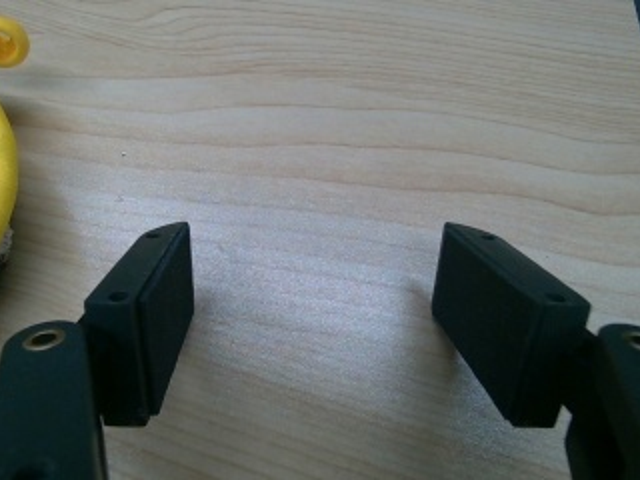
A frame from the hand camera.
Looking at the spot at pixel (x=285, y=443) and the spot at pixel (x=393, y=121), the one further back is the spot at pixel (x=393, y=121).
The camera is separated from the spot at pixel (x=439, y=87) by 5.9 inches.
Of the spot at pixel (x=207, y=107) and the spot at pixel (x=593, y=423), the one farther from the camera is the spot at pixel (x=207, y=107).
Relative to the camera, the spot at pixel (x=355, y=421) sits at a depth of 3.8 inches.
The estimated distance from the spot at pixel (x=285, y=443) to the spot at pixel (x=325, y=269) is 1.7 inches.
The image puts the spot at pixel (x=325, y=269) at a depth of 4.5 inches.
